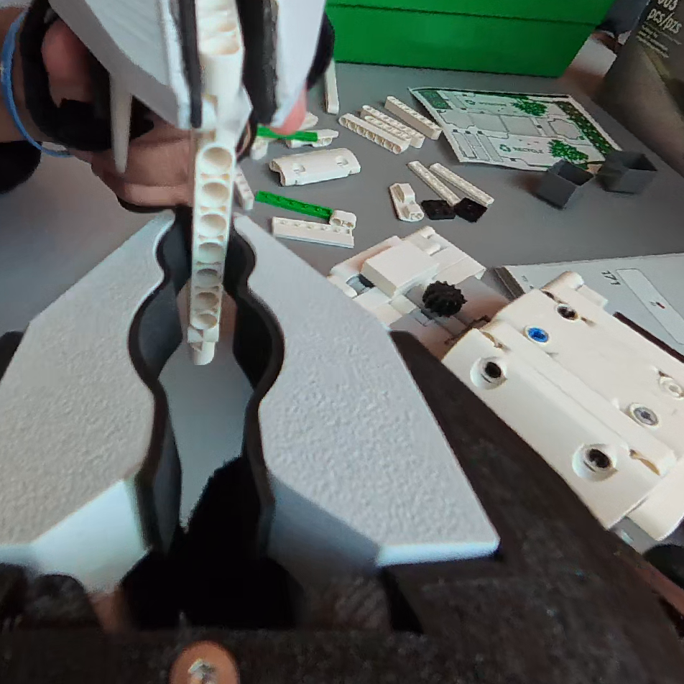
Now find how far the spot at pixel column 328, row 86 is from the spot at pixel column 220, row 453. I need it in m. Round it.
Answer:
0.33 metres
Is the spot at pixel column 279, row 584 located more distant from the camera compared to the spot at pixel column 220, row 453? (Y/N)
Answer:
N
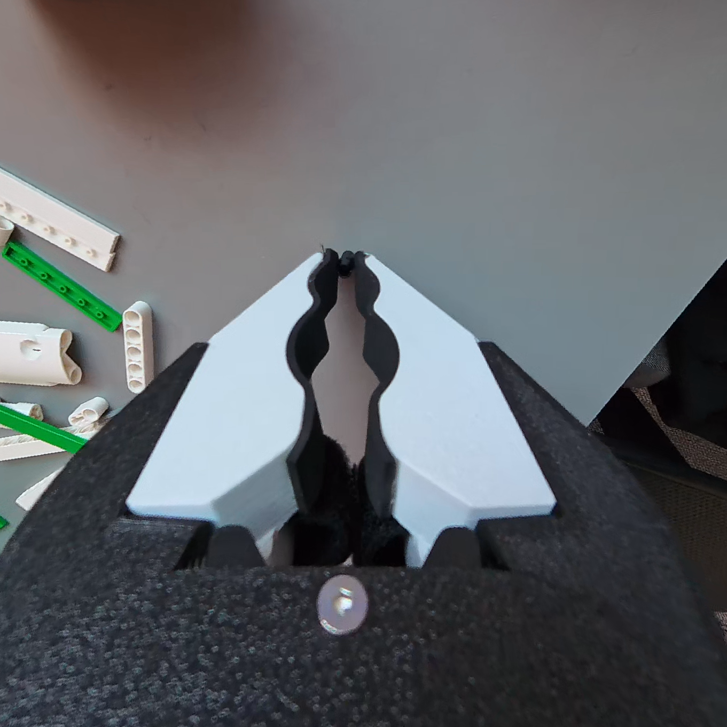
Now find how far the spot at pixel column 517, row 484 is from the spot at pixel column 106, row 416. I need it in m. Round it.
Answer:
0.18 metres
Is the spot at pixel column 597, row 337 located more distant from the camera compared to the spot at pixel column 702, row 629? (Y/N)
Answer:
Y
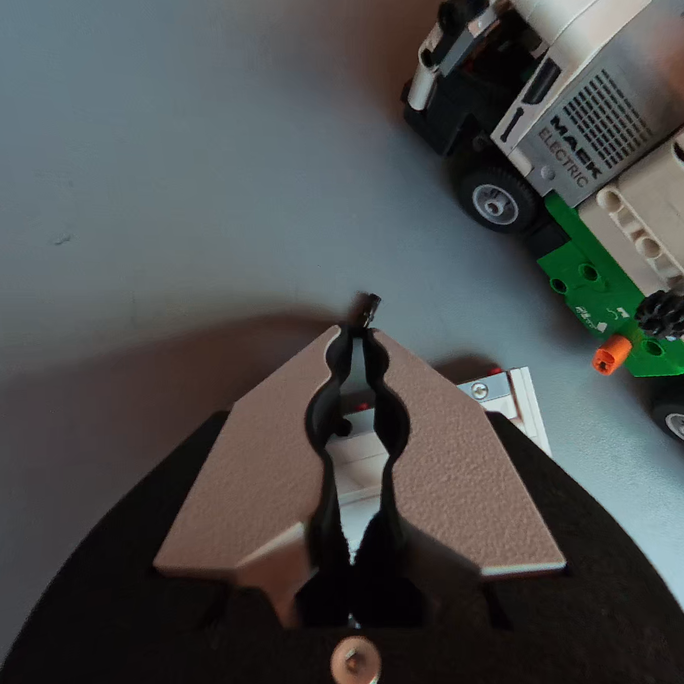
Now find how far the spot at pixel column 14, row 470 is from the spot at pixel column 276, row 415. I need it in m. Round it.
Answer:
0.11 metres
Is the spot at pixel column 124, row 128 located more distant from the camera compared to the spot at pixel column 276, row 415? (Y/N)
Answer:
Y
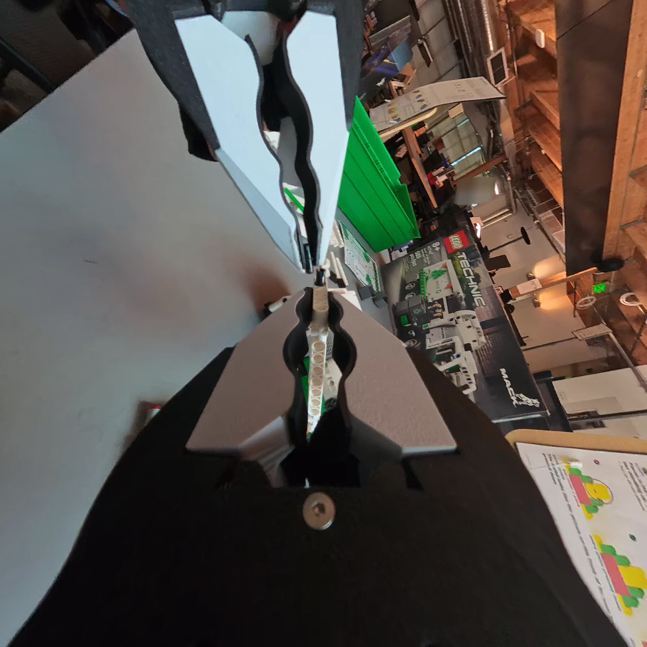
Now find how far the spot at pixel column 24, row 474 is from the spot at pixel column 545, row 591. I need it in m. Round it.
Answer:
0.18 metres
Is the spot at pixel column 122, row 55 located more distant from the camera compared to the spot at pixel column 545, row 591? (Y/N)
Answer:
Y
